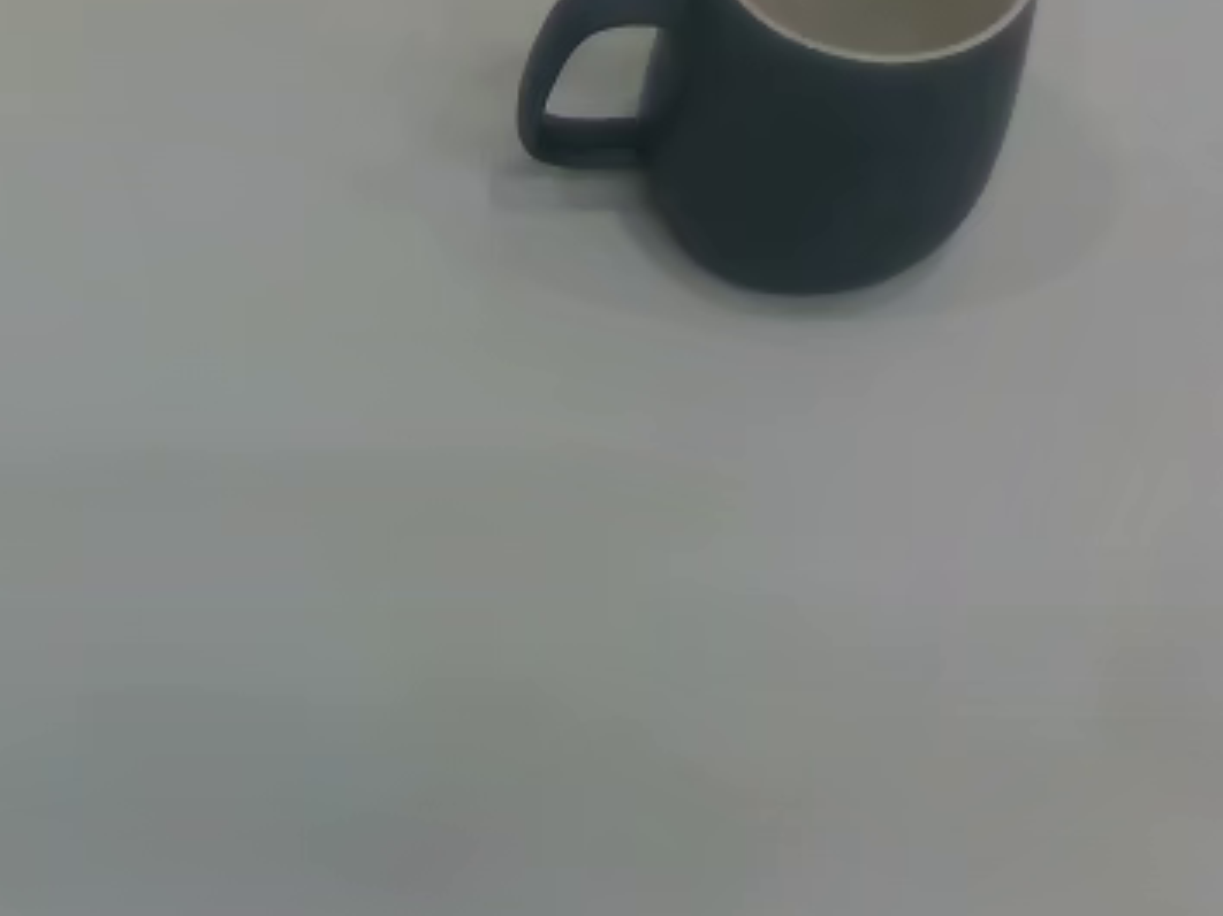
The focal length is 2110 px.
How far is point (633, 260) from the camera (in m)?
0.581
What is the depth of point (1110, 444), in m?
0.557
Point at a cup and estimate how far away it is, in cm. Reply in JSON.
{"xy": [844, 19], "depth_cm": 54.8}
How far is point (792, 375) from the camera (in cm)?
56.6
